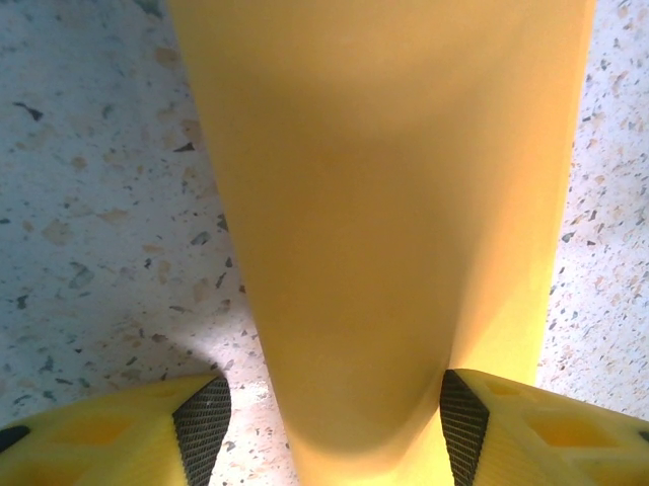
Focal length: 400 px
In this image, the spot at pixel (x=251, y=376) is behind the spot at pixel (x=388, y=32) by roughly 2.5 cm.
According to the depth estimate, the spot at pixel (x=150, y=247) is 7.1 cm from the camera.
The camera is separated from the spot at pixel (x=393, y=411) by 11.0 cm.
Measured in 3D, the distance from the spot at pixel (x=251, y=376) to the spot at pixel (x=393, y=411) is 4.3 cm.
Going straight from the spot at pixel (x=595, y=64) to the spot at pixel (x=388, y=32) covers 5.7 cm.
